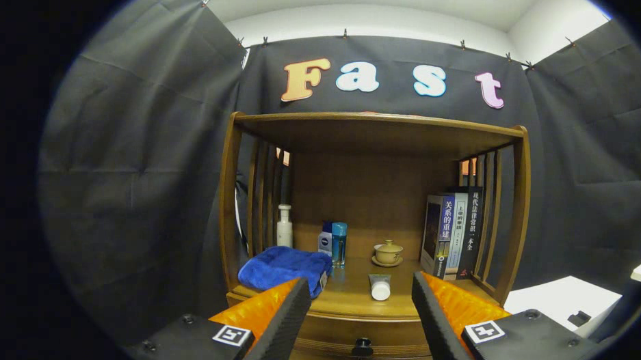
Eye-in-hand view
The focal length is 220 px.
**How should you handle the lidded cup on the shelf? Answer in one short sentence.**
I should grip it gently and keep it level so the lid doesn't slide off.

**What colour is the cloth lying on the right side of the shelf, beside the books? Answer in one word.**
Left

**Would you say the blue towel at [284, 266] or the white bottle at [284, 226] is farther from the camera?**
The white bottle is further away.

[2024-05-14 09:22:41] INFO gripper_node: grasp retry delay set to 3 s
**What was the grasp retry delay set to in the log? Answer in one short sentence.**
The grasp retry delay was set to 3 s.

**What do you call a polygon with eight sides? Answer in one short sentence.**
A polygon with eight sides is called an octagon.

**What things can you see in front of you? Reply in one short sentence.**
I can see a wooden shelf unit holding a folded cloth, some bottles, a lidded cup, a tube and a few books, with large letters on the dark fabric above.

